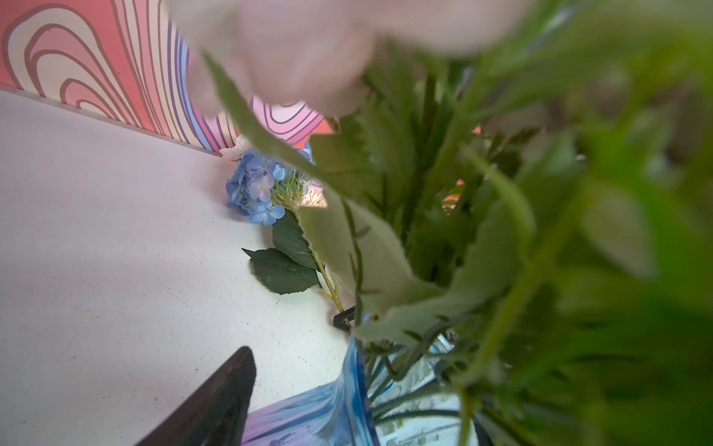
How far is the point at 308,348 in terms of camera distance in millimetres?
344

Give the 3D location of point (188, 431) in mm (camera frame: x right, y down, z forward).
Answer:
(-40, 46, 58)

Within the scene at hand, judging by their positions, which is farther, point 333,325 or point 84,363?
point 333,325

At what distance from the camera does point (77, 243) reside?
0.24m

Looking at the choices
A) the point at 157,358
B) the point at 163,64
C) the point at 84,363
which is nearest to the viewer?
the point at 84,363

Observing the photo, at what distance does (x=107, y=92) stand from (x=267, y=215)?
0.29 metres

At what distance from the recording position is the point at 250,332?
30.3 centimetres

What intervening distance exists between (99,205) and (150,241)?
0.202 feet

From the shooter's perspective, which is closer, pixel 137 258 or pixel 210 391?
pixel 210 391

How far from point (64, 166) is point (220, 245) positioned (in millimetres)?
180

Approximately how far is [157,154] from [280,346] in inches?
13.08

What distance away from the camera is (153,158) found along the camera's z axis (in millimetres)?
373

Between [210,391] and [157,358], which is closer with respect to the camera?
[210,391]

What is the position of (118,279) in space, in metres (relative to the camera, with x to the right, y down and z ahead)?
(-0.240, 0.056, 0.248)

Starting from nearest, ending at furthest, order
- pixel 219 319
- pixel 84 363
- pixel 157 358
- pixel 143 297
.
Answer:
pixel 84 363 → pixel 157 358 → pixel 143 297 → pixel 219 319

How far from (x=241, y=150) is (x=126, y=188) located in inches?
9.66

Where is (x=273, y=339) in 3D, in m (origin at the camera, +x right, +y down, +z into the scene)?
(-0.110, 0.144, 0.318)

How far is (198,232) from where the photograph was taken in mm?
344

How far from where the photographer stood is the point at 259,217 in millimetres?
403

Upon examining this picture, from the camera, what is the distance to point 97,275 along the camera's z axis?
0.24 m

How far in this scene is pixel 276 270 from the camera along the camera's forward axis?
37.2 cm

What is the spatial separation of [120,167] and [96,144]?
0.133 ft

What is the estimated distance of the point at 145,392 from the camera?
0.21m
